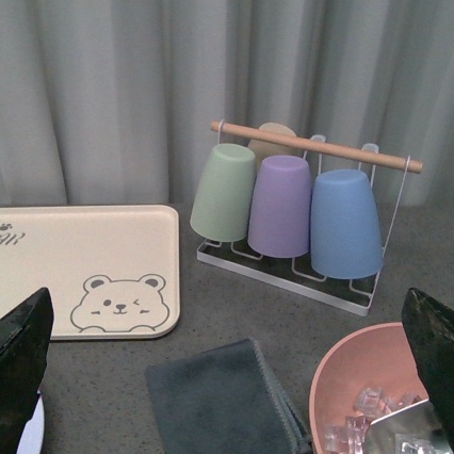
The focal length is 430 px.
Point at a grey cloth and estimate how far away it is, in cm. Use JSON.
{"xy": [223, 401], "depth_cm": 39.5}
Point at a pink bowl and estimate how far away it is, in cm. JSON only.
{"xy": [366, 390], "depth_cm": 36.7}
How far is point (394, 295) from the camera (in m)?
0.532
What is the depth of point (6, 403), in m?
0.079
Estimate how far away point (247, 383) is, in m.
0.412
